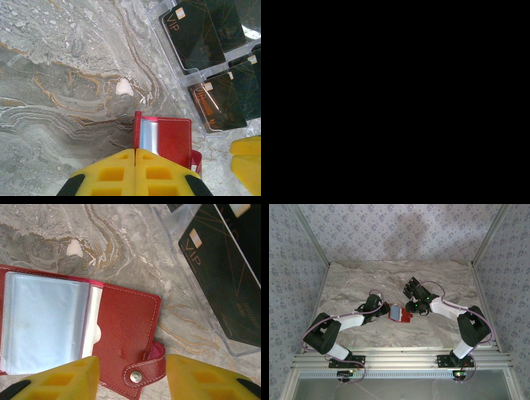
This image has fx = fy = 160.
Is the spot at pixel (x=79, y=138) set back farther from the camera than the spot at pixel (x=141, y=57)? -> Nope.
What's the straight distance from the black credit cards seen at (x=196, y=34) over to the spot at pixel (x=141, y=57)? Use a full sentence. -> The distance of the black credit cards seen at (x=196, y=34) from the spot at pixel (x=141, y=57) is about 7 centimeters.
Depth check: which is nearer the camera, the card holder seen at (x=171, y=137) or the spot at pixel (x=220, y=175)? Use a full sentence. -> The card holder seen at (x=171, y=137) and the spot at pixel (x=220, y=175) differ in depth, and the closer of them is the card holder seen at (x=171, y=137).
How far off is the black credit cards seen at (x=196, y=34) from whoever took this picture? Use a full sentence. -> Along the camera's viewing axis, the black credit cards seen at (x=196, y=34) is 19 centimeters out.
